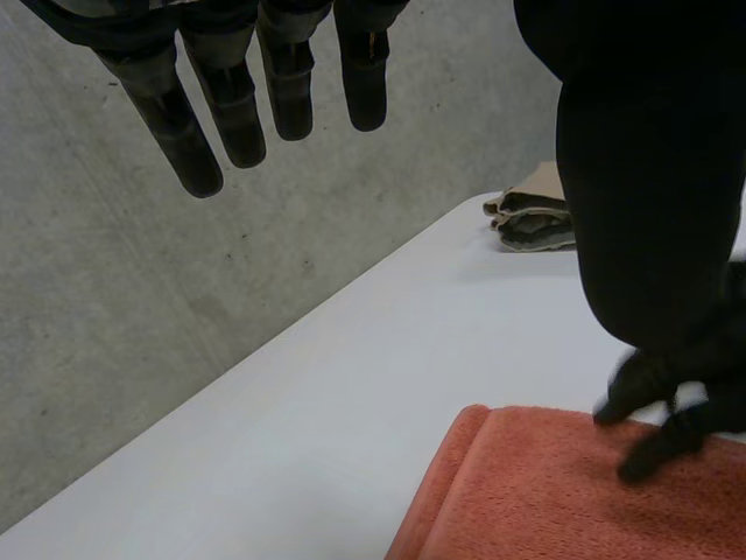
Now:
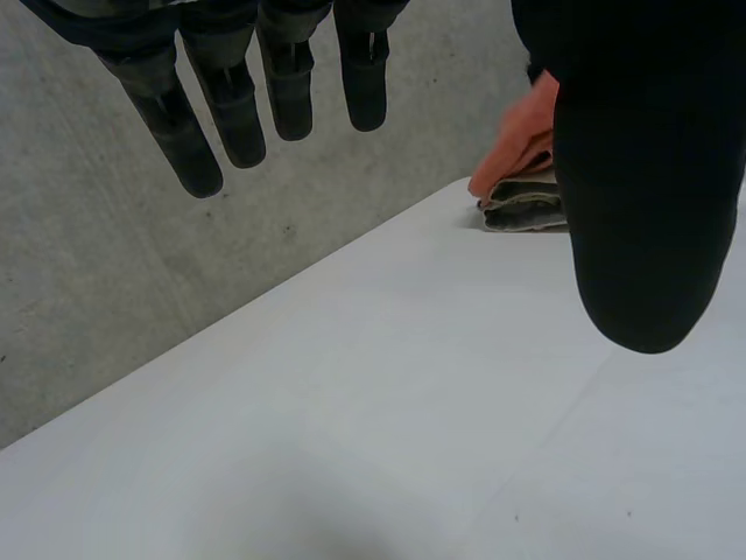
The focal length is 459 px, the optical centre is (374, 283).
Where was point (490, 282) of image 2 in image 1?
[512, 305]
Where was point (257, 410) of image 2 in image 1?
[293, 450]
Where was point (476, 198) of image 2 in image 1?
[489, 218]
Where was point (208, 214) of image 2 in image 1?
[228, 255]
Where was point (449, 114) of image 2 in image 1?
[454, 136]
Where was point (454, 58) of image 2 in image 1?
[454, 82]
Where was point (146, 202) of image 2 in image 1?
[169, 249]
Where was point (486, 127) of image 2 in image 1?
[492, 145]
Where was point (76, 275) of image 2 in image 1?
[107, 326]
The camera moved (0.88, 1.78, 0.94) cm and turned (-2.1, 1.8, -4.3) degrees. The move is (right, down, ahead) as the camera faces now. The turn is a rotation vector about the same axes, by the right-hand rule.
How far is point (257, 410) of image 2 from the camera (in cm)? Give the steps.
Match in image 1: (293, 450)
Lens distortion: small
Without the rotation = (293, 450) rotated by (2.1, -1.8, 4.3) degrees = (268, 425)
Parallax in y = 425 - 410 = 15 px
Pixels from centre = 425 - 283 = 142 px
Depth = (focal length * move down - pixels from centre * move ahead) / parallax = (459 * 1.78 - 142 * 0.94) / 15 = (817.02 - 133.48) / 15 = 683.54 / 15 = 45.6 cm
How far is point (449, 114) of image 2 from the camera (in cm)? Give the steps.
Match in image 1: (454, 136)
Lens distortion: small
Without the rotation = (454, 136) rotated by (2.1, -1.8, 4.3) degrees = (452, 124)
Parallax in y = 124 - 114 = 10 px
Pixels from centre = 124 - 283 = -159 px
Depth = (focal length * move down - pixels from centre * move ahead) / parallax = (459 * 1.78 - (-159) * 0.94) / 10 = (817.02 - (-149.46)) / 10 = 966.48 / 10 = 96.6 cm
